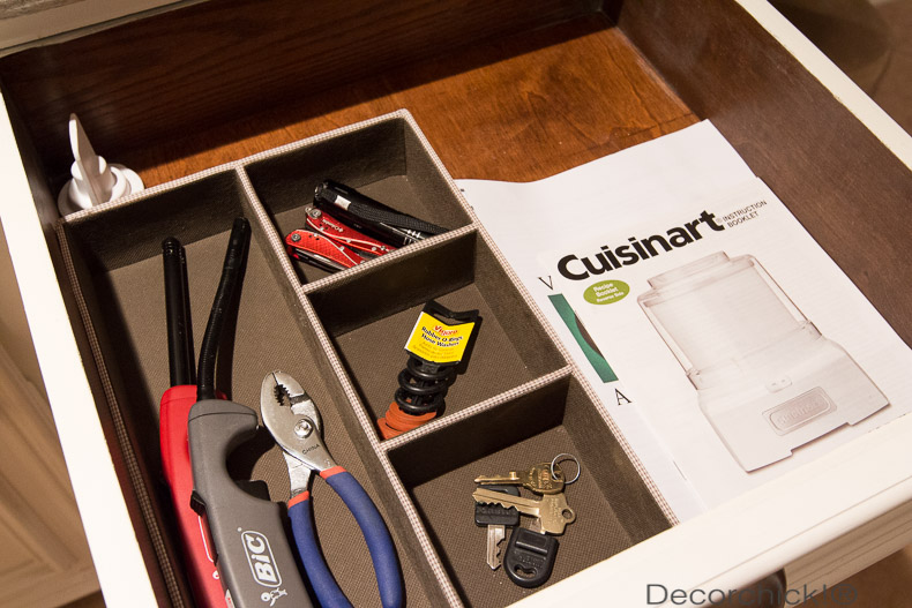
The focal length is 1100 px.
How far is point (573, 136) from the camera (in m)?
0.722
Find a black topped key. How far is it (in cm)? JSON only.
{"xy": [496, 523], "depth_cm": 57.7}
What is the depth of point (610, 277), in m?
0.658
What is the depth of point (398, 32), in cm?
72.5
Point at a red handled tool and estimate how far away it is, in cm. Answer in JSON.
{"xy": [331, 242], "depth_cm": 65.2}
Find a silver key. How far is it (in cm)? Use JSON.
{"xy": [540, 509], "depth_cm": 58.0}
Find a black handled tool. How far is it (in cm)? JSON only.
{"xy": [373, 215], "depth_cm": 65.6}
